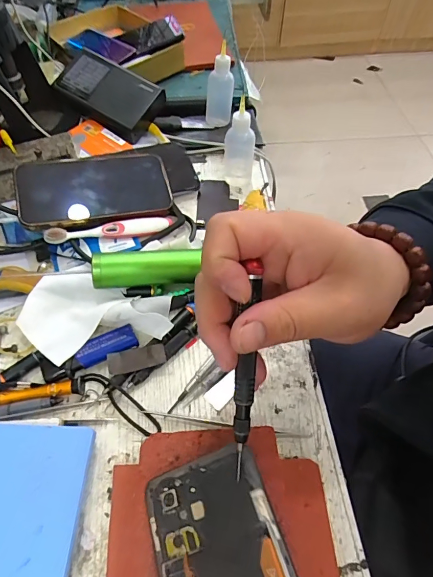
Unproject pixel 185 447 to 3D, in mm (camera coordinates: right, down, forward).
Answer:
(-22, 111, 274)

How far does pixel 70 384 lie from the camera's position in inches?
12.56

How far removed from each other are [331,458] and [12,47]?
1.863 feet

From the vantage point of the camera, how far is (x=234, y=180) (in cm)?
48.9

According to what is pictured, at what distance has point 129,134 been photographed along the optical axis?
50.1cm

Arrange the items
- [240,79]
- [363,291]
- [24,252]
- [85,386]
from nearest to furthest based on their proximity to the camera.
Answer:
[363,291], [85,386], [24,252], [240,79]

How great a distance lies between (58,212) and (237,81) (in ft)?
1.313

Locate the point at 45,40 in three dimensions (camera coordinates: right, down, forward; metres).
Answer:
(-0.281, -0.406, 0.621)

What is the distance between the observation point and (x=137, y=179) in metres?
0.441

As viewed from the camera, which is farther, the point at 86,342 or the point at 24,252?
the point at 24,252

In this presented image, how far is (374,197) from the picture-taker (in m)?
1.695

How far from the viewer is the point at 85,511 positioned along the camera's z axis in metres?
0.275

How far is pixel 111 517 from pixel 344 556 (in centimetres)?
15.9

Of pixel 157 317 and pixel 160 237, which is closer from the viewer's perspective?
pixel 157 317

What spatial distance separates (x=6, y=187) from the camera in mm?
444

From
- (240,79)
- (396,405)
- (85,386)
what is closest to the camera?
(85,386)

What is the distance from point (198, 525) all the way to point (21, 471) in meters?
0.132

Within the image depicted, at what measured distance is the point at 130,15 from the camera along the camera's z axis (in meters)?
0.687

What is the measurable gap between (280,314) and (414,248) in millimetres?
105

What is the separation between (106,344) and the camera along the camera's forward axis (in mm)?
339

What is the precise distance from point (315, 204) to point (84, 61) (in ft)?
4.453

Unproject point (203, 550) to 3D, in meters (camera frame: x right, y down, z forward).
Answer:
(-0.008, 0.148, 0.223)

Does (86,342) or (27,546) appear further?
(86,342)
